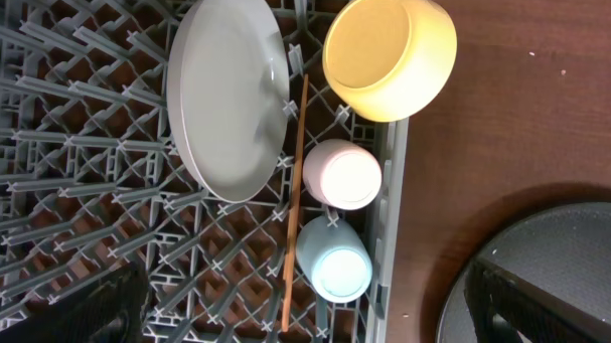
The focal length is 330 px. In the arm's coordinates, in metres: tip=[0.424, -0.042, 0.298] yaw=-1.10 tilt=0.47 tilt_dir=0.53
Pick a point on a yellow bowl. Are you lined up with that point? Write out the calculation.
Yellow bowl: at (391, 42)
Spot straight below the gripper: (315, 200)
Offset right in the image ≈ 0.059 m
Offset up in the image ≈ 0.132 m
Image right, in the arm's axes = (cos(yaw), sin(yaw)) = (cos(-1.10), sin(-1.10)) = (0.454, -0.891)
Image up, in the arm's axes = (-sin(yaw), cos(yaw)) = (0.891, 0.454)
Move = offset right · image right + offset up · image up = 0.059 · (0.454, -0.891) + 0.132 · (0.891, 0.454) = (0.144, 0.007) m
New position = tip + move = (0.424, -0.042) + (0.144, 0.007) = (0.568, -0.035) m
Length of the move = √(0.144² + 0.007²) = 0.144 m
Lined up (within 0.02 m)? 0.144 ≥ 0.02, so no
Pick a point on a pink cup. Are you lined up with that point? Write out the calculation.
Pink cup: at (341, 170)
Spot straight below the gripper: (315, 200)
Offset right in the image ≈ 0.023 m
Offset up in the image ≈ 0.030 m
Image right, in the arm's axes = (cos(yaw), sin(yaw)) = (cos(-1.10), sin(-1.10)) = (0.454, -0.891)
Image up, in the arm's axes = (-sin(yaw), cos(yaw)) = (0.891, 0.454)
Move = offset right · image right + offset up · image up = 0.023 · (0.454, -0.891) + 0.030 · (0.891, 0.454) = (0.037, -0.007) m
New position = tip + move = (0.424, -0.042) + (0.037, -0.007) = (0.461, -0.049) m
Length of the move = √(0.037² + (-0.007)²) = 0.038 m
Lined up (within 0.02 m)? 0.038 ≥ 0.02, so no
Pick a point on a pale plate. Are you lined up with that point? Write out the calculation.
Pale plate: at (226, 93)
Spot straight below the gripper: (315, 200)
Offset right in the image ≈ -0.080 m
Offset up in the image ≈ 0.098 m
Image right, in the arm's axes = (cos(yaw), sin(yaw)) = (cos(-1.10), sin(-1.10)) = (0.454, -0.891)
Image up, in the arm's axes = (-sin(yaw), cos(yaw)) = (0.891, 0.454)
Move = offset right · image right + offset up · image up = -0.080 · (0.454, -0.891) + 0.098 · (0.891, 0.454) = (0.051, 0.116) m
New position = tip + move = (0.424, -0.042) + (0.051, 0.116) = (0.475, 0.074) m
Length of the move = √(0.051² + 0.116²) = 0.127 m
Lined up (within 0.02 m)? 0.127 ≥ 0.02, so no
